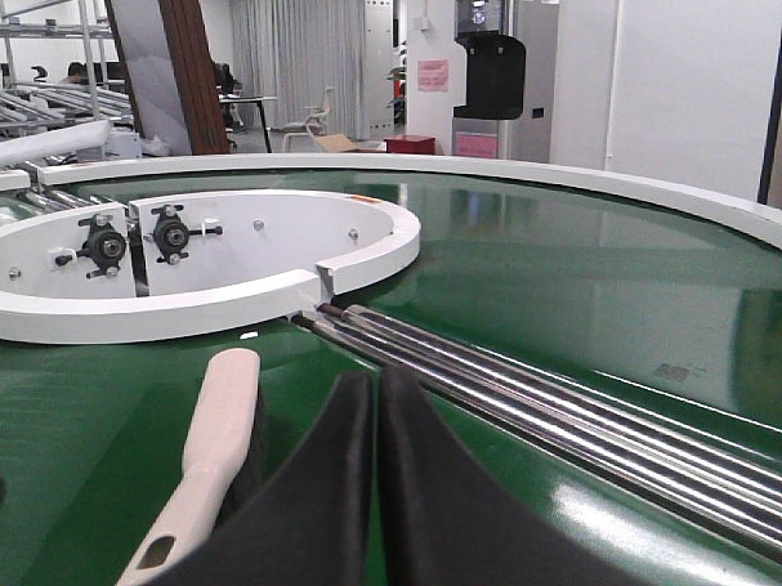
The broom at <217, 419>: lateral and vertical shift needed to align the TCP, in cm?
left by 9.0 centimeters, down by 16.1 centimeters

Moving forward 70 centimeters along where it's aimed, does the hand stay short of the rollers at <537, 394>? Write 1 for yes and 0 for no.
0

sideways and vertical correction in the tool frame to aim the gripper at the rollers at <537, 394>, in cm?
right by 13.9 centimeters, down by 22.2 centimeters

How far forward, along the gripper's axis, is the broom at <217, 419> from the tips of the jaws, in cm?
roughly 22.3 centimeters

